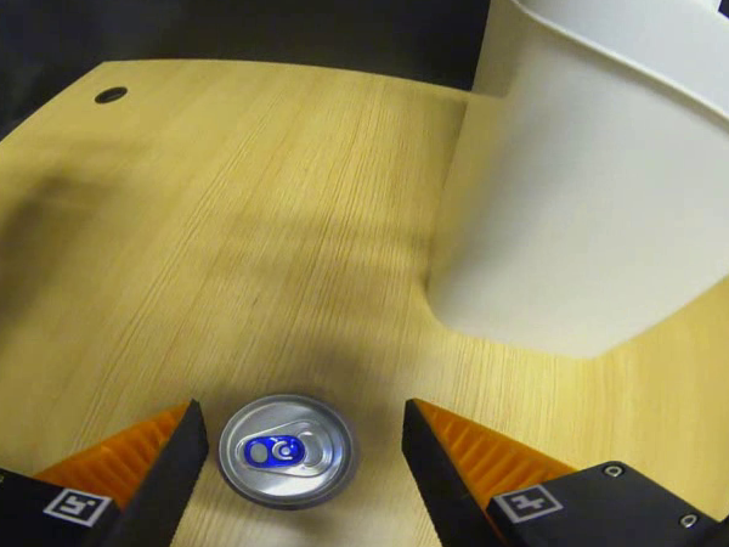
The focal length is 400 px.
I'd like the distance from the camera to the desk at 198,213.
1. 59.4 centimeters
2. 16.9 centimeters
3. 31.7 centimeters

3. 31.7 centimeters

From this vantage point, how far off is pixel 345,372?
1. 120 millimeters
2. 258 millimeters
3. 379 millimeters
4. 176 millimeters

2. 258 millimeters

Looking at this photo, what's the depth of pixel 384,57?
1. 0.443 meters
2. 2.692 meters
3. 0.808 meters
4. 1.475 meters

1. 0.443 meters

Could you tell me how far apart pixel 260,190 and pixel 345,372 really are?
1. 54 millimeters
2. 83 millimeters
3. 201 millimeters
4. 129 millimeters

3. 201 millimeters

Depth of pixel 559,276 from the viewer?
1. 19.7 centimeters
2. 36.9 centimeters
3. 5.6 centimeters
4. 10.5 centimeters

1. 19.7 centimeters

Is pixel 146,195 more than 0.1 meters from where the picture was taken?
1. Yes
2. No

1. Yes

